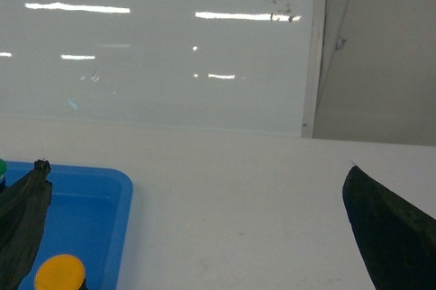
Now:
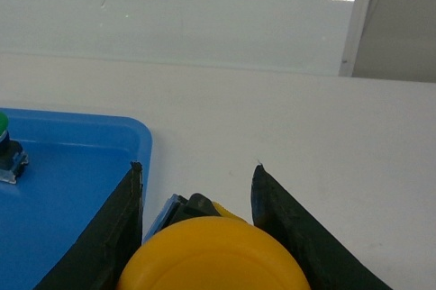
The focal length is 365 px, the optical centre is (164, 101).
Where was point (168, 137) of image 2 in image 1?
[148, 188]
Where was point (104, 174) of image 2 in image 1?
[89, 220]
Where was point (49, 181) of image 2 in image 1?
hidden
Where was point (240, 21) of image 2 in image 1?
[213, 90]
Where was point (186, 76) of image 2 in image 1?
[165, 138]
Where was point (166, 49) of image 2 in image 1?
[148, 116]
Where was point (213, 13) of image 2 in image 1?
[188, 83]
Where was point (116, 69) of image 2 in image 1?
[103, 132]
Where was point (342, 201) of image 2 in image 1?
[305, 242]
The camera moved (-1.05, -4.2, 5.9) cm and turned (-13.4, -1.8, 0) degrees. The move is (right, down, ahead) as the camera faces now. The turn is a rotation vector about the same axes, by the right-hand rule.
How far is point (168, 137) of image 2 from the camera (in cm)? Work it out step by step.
In image 1: (148, 188)
Lens distortion: small
Without the rotation = (148, 188) rotated by (13.4, 1.8, 0) degrees = (160, 101)
Parallax in y = 101 − 137 = -36 px
Pixels from centre = 101 − 101 = 0 px
Depth = (focal length × move down − pixels from centre × move ahead) ÷ parallax = (365 × (-4.2) − 0 × 5.9) ÷ (-36) = (-1533 − 0) ÷ (-36) = -1533 ÷ (-36) = 42.6 cm
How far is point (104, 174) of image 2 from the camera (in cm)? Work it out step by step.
In image 1: (89, 220)
Lens distortion: small
Without the rotation = (89, 220) rotated by (13.4, 1.8, 0) degrees = (104, 130)
Parallax in y = 130 − 174 = -44 px
Pixels from centre = 130 − 101 = 29 px
Depth = (focal length × move down − pixels from centre × move ahead) ÷ parallax = (365 × (-4.2) − 29 × 5.9) ÷ (-44) = (-1533 − 171.1) ÷ (-44) = -1704.1 ÷ (-44) = 38.7 cm
